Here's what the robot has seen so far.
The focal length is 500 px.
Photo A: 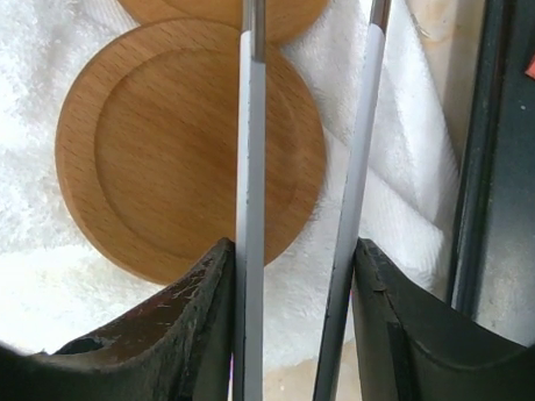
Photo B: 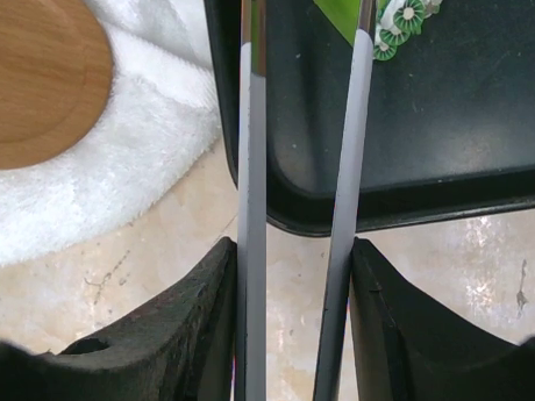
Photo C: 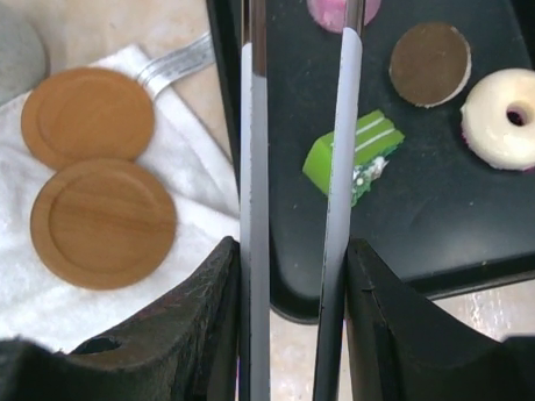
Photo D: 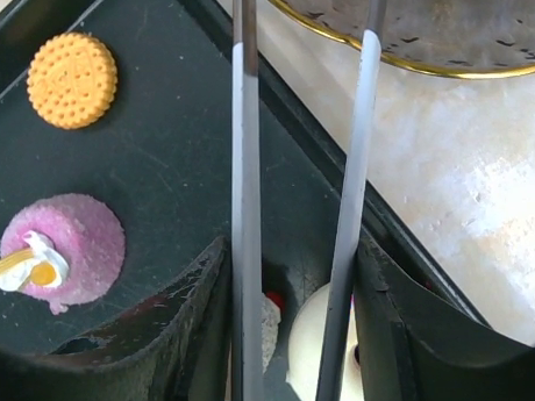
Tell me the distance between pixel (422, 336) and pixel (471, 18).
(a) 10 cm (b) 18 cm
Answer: (b)
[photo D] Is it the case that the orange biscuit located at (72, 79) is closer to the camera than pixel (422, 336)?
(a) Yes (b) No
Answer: (b)
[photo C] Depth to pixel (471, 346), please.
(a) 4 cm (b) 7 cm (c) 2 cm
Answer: (b)
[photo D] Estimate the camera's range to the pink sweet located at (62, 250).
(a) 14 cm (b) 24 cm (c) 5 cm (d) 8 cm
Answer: (b)
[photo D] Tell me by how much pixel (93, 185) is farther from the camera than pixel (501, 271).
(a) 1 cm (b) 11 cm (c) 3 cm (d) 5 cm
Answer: (d)
